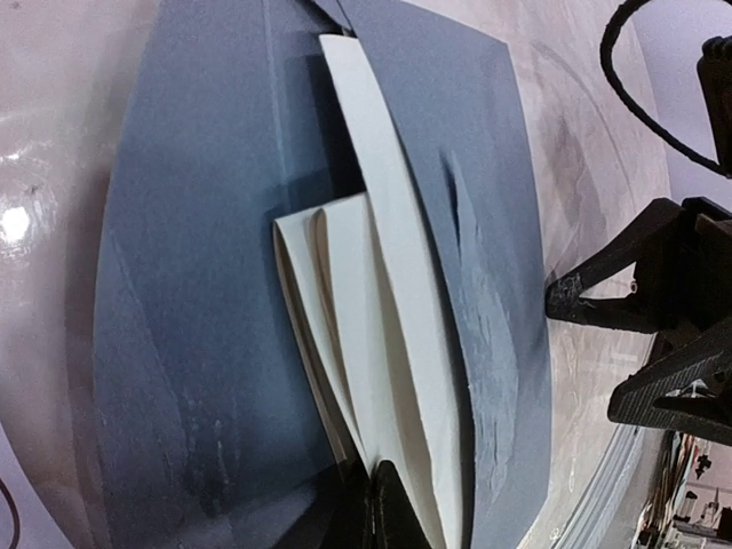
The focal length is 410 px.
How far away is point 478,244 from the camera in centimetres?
12.3

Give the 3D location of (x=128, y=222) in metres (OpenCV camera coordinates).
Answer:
(-0.041, -0.009, 0.061)

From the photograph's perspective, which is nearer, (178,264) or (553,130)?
(178,264)

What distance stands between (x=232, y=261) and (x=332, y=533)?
54 mm

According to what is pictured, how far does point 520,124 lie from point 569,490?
8.34 inches

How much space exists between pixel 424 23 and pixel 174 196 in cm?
9.1

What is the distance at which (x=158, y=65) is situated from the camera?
6.1cm

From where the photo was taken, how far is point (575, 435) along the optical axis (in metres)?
0.199

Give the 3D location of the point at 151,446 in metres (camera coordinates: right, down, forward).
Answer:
(-0.040, 0.032, 0.063)

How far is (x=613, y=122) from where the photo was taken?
0.238 meters

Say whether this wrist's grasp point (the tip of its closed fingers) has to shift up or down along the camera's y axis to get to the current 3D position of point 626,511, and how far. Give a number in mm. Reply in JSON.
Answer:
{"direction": "down", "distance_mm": 238}

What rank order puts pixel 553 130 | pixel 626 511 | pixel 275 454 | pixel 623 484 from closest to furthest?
pixel 275 454, pixel 553 130, pixel 623 484, pixel 626 511

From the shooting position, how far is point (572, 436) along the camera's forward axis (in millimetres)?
196

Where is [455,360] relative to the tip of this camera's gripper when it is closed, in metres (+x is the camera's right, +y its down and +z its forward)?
(0.025, -0.025, 0.022)

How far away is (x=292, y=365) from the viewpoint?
0.082m

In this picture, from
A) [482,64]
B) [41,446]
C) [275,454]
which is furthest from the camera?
[482,64]

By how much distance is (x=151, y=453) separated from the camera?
0.063 metres

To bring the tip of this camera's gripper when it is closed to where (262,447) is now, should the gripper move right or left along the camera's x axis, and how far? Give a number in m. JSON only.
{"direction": "left", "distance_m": 0.023}

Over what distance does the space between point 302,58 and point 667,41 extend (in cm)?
56.5

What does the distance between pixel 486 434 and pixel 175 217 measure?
120 mm

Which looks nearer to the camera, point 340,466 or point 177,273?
point 177,273

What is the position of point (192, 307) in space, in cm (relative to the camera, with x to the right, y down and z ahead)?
(-3.2, 0.6, 6.8)

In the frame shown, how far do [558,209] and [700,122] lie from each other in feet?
1.624

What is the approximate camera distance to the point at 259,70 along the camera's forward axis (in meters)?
0.074

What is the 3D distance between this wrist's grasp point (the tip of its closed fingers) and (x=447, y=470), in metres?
0.035

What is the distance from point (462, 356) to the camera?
0.387 ft

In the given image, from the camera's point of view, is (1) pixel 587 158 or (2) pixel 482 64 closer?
(2) pixel 482 64
